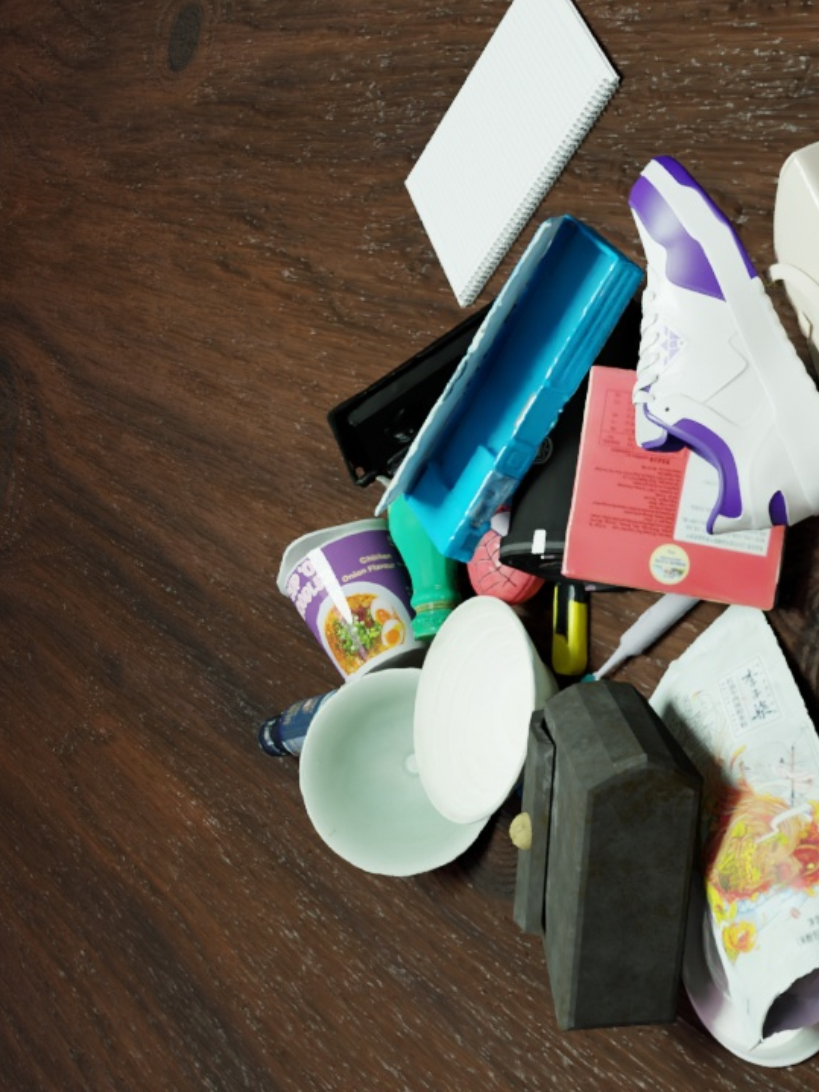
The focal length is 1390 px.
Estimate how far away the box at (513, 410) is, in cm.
97.6
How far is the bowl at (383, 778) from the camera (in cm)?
118.2
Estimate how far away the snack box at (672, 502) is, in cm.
92.4
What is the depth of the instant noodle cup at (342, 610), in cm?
121.8
